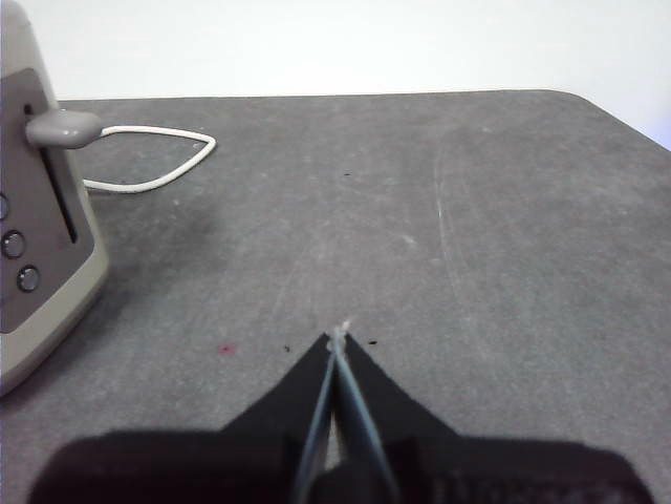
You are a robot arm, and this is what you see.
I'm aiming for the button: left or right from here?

The button? left.

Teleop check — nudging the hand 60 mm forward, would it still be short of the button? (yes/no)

Yes.

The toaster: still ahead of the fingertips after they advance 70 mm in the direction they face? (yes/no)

Yes.

